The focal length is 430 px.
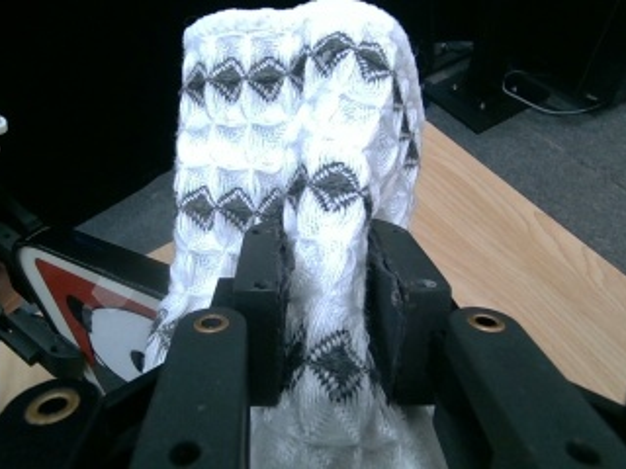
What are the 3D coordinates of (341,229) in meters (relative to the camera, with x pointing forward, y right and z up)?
(0.089, 0.006, 0.001)

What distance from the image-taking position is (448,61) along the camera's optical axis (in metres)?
1.65

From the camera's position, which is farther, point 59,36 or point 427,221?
point 59,36

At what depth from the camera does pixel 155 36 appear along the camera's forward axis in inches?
41.06

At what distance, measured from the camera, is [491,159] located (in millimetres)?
1365

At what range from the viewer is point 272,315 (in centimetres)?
7.3

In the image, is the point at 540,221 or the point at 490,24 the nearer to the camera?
the point at 540,221

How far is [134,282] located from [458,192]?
0.42 meters

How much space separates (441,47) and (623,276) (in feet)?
4.90

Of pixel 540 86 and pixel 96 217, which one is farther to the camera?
pixel 540 86

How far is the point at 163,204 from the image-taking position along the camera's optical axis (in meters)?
1.30

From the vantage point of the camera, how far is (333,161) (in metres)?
0.09

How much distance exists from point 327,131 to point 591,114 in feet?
5.32

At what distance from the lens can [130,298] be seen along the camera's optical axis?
5.67 inches

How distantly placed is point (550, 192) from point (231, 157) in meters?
1.35

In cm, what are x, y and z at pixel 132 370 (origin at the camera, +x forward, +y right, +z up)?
(16.7, -7.3, -5.5)

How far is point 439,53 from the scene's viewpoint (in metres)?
1.67

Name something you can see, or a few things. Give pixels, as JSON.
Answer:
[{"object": "folded white knitted cloth", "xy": [296, 147]}]
